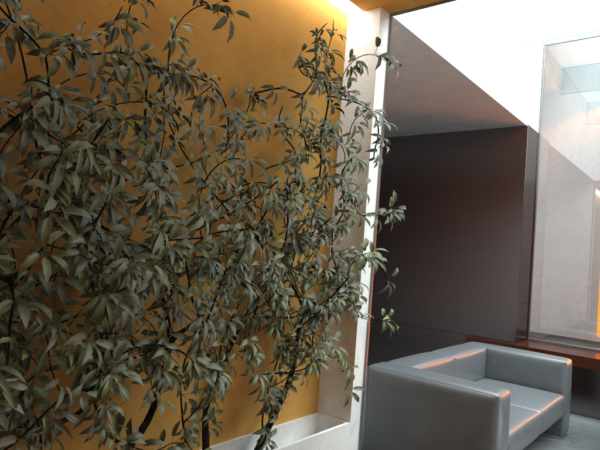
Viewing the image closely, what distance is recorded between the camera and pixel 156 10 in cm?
230

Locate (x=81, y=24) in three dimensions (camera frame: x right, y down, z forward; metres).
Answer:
(-0.73, -0.67, 1.75)

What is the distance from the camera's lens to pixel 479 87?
15.2 feet

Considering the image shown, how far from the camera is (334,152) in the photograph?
11.1 ft

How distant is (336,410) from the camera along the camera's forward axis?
3236 millimetres

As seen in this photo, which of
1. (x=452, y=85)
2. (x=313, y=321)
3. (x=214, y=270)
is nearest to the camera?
(x=214, y=270)

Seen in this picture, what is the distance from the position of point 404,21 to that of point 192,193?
2029mm

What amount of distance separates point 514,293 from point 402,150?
223 centimetres

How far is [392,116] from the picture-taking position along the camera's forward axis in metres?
5.85

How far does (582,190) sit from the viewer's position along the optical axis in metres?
5.79

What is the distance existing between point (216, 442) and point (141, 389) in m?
0.59

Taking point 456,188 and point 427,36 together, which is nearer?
point 427,36

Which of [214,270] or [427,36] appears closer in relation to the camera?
[214,270]

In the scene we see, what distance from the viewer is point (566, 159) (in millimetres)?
5915

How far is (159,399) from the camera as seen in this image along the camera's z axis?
6.37ft

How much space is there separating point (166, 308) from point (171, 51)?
1030 mm

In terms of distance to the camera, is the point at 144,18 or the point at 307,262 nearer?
the point at 144,18

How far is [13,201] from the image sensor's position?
1564 mm

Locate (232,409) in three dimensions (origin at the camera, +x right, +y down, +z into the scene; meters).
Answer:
(-0.35, 0.98, 2.74)

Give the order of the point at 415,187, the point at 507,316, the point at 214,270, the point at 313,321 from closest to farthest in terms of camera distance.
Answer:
the point at 214,270 < the point at 313,321 < the point at 507,316 < the point at 415,187

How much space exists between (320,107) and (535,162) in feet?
12.5

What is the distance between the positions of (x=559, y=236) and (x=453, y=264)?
1.20 metres

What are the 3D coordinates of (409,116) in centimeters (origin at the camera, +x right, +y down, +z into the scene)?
(122, -121, 577)
